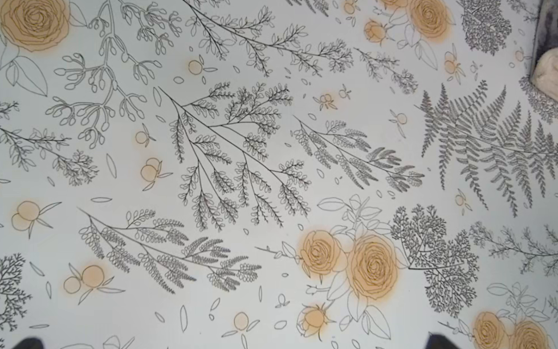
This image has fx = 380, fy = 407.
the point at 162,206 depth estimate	221 millimeters
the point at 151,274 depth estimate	216 millimeters
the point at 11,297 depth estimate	185 millimeters
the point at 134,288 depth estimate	211 millimeters
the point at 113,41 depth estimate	215 millimeters
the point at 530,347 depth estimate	330 millimeters
